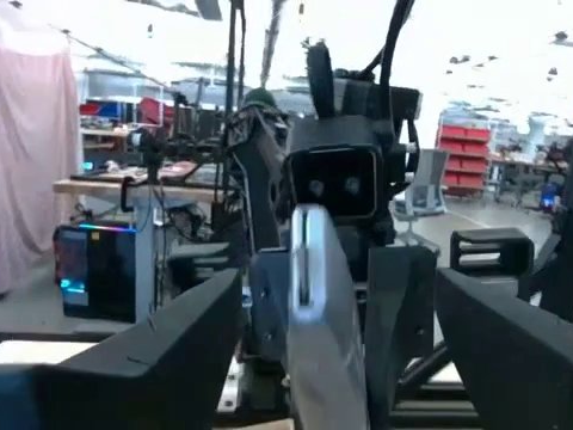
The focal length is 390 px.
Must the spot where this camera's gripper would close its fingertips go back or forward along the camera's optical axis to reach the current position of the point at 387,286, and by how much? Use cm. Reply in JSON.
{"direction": "forward", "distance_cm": 6.2}

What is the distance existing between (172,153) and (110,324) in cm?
101.2

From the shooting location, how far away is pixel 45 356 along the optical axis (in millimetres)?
567

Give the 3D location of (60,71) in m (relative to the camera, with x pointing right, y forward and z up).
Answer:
(-1.689, 2.944, 1.076)

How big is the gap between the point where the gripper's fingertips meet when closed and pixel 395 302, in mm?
68

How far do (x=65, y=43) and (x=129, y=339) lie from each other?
369.8 cm

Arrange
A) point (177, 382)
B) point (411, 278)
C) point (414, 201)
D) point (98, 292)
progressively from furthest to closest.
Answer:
point (414, 201) > point (98, 292) > point (411, 278) > point (177, 382)

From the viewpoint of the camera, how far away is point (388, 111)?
0.238 m

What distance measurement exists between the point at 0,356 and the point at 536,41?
5.211 metres

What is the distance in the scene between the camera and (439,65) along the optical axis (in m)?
4.374

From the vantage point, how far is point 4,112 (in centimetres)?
237.9

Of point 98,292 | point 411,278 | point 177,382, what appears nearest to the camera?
point 177,382

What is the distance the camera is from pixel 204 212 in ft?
8.855

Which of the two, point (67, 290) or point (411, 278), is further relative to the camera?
point (67, 290)

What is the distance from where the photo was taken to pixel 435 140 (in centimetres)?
461.8

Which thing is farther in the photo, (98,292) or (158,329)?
(98,292)

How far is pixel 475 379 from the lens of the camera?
0.274ft

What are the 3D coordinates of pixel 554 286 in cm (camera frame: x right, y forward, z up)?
(33.4, 46.2, -8.8)

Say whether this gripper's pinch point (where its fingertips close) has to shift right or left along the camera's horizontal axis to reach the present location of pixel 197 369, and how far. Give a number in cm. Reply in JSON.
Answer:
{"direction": "left", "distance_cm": 3.2}

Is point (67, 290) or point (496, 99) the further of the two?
point (496, 99)

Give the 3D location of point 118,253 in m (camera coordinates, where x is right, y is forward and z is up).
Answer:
(-0.894, 2.094, -0.208)

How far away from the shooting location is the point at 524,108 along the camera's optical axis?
14.427 feet

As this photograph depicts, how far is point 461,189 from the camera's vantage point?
15.459ft

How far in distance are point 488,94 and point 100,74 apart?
4576 mm

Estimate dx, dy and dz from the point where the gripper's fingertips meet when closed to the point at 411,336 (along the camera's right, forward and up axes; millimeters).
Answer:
(44, 69, -37)

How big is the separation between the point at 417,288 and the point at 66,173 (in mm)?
3435

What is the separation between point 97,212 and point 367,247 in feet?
7.420
